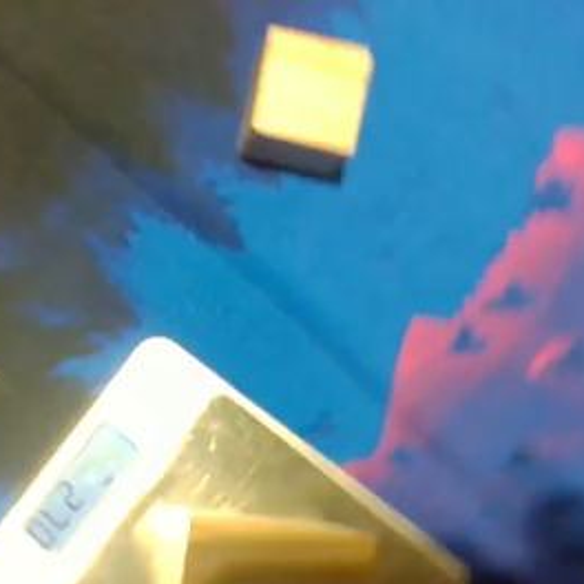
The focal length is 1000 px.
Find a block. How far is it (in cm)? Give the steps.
Pixel: (301, 131)
Opposite edges: (252, 92), (360, 117)
Span in the image = √((360 - 252)² + (117 - 92)²) = 111 px
True span ≈ 3.2 cm
Depth = focal length × true span / span in the image = 1000 × 3.2 / 111 = 28.8 cm
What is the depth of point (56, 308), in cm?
31.0
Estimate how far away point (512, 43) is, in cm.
32.2
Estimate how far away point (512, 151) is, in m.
0.322
